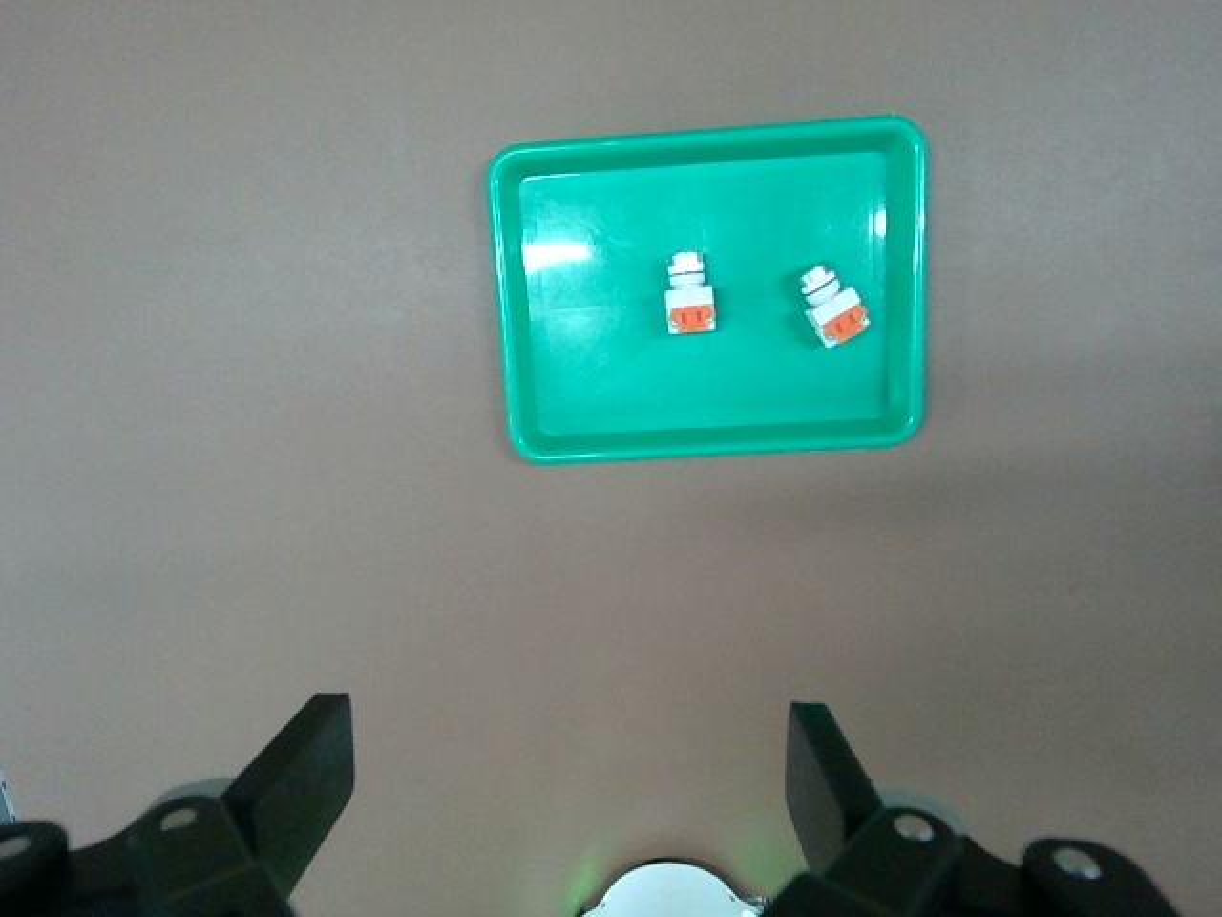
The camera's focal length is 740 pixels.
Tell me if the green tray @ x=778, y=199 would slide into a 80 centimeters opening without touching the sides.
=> yes
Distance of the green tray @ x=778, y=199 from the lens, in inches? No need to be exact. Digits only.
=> 23
